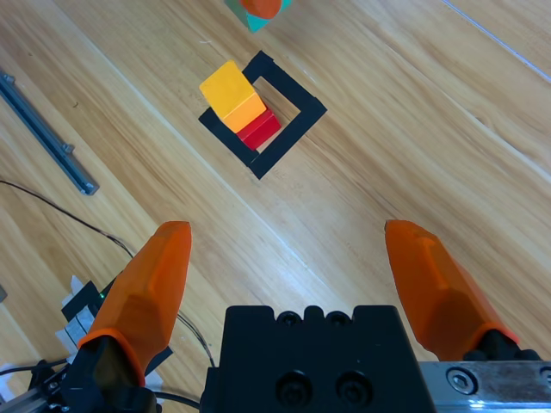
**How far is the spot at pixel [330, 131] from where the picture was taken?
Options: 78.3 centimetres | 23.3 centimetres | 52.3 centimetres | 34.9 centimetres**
34.9 centimetres

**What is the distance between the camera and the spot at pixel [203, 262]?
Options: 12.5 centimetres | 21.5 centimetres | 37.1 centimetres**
37.1 centimetres

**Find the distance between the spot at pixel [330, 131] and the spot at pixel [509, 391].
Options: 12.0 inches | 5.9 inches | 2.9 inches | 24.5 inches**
12.0 inches

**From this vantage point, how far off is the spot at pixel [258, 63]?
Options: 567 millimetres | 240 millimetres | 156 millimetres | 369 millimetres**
369 millimetres

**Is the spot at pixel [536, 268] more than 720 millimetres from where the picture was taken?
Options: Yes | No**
No

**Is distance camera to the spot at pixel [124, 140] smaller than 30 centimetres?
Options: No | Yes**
No

